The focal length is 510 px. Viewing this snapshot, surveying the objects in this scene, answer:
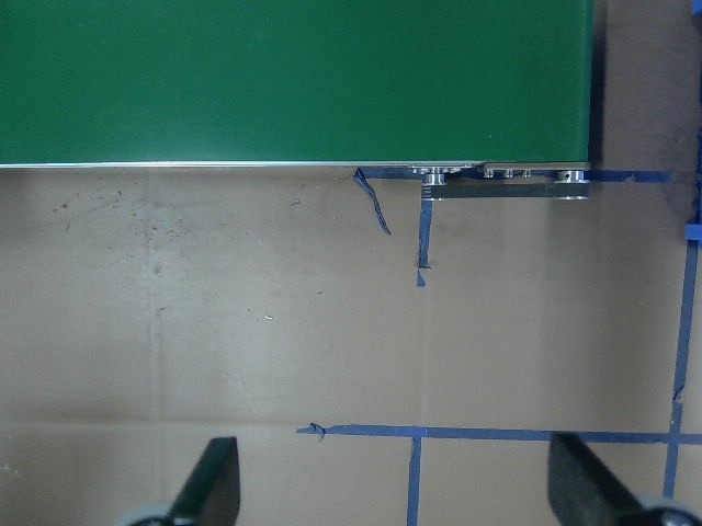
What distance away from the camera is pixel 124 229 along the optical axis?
0.466m

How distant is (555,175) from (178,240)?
1.070 feet

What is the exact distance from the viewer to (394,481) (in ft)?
1.586

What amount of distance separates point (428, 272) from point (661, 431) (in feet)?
0.863

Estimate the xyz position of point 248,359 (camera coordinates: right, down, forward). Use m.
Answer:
(-0.098, 0.090, 0.476)

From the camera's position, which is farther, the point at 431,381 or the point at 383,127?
the point at 431,381

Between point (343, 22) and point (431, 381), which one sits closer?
point (343, 22)

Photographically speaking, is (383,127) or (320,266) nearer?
(383,127)

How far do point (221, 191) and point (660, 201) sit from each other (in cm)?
39.0

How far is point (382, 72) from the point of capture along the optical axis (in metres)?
0.378

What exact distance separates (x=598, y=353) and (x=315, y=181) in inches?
11.83

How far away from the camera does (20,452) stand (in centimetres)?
49.3

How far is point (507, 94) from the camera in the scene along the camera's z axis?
0.376 metres

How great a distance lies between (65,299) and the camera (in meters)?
0.475

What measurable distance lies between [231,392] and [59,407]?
0.551ft

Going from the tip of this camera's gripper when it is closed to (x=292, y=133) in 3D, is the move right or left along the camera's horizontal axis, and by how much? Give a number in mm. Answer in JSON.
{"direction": "left", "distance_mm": 58}

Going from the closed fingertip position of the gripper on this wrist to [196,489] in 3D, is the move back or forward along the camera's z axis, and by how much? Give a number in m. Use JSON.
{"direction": "back", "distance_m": 0.044}

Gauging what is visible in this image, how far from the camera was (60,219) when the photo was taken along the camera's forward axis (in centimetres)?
46.7

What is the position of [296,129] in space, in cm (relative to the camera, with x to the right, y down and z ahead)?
(-4.2, -10.0, 38.3)

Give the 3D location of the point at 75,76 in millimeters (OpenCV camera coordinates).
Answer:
(-211, -142, 386)

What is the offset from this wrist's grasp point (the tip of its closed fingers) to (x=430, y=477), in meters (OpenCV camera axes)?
(0.061, 0.145, 0.322)

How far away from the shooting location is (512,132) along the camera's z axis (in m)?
0.378

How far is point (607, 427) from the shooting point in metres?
0.471

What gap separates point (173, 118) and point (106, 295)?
18.9 cm

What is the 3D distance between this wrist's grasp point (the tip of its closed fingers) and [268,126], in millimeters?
285
